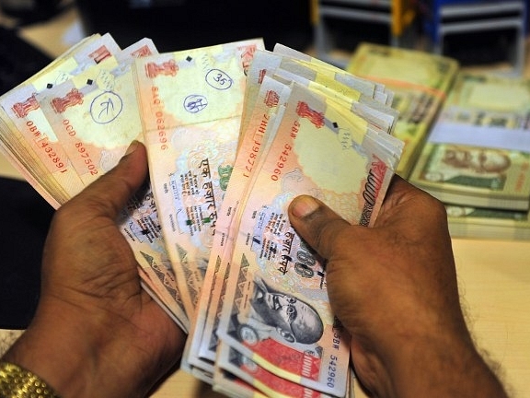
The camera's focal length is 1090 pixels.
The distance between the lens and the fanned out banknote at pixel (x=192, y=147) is 644 mm.
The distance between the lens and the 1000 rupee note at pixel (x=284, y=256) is 615 mm.
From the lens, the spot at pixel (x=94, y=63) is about 674 mm away.
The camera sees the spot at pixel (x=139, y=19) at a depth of 883 mm.
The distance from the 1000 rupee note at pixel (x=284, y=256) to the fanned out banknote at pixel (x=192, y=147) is 89 mm.
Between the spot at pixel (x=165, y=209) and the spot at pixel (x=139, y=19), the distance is 303 mm.
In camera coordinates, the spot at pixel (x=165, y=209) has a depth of 626 mm.
